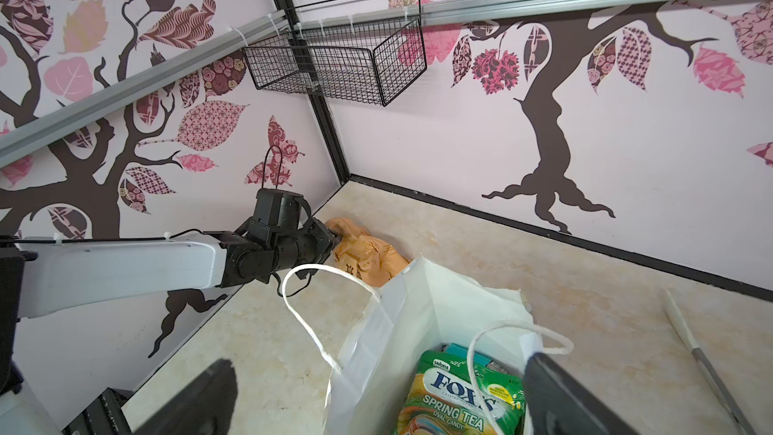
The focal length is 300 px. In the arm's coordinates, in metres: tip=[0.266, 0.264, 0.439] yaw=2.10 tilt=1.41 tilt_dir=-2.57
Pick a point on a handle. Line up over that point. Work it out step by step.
Handle: pixel (510, 324)
Spot straight below the gripper: below the picture
Offset right in the picture ≈ 0.093 m
Offset up in the picture ≈ 0.129 m
Picture right, in the arm's axes = (cos(yaw), sin(yaw)) = (cos(2.10), sin(2.10)) = (-0.505, 0.863)
Picture up, in the arm's axes = (-sin(yaw), cos(yaw)) = (-0.863, -0.505)
Move = offset right × picture right + offset up × picture up = 0.093 × (-0.505, 0.863) + 0.129 × (-0.863, -0.505) = (-0.158, 0.015) m
Goal = tip + move = (0.266, 0.264) + (-0.158, 0.015) = (0.108, 0.279) m
Length of the move = √((-0.158)² + 0.015²) = 0.159 m
Lined up to begin with (within 0.02 m)? 0.159 ≥ 0.02, so no
